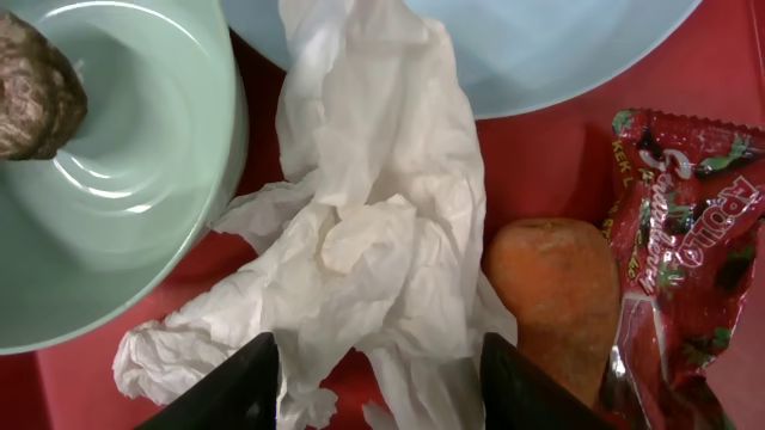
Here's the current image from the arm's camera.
Q: What's the spatial distance between the mint bowl at pixel (110, 208) and the carrot at pixel (551, 272)? Measure in centimetres.
A: I get 14.1 centimeters.
Q: Estimate depth: the mint bowl at pixel (110, 208). Measure in centimetres.
A: It's 13.1 centimeters away.
Q: 4 centimeters: is the carrot at pixel (551, 272) wider than that?
A: No.
Q: Need the carrot at pixel (551, 272)'s length. Measure in centimetres.
A: Looks like 4.9 centimeters.
Q: Camera-to-carrot at pixel (551, 272) range? Measure in centimetres.
A: Roughly 10.1 centimeters.
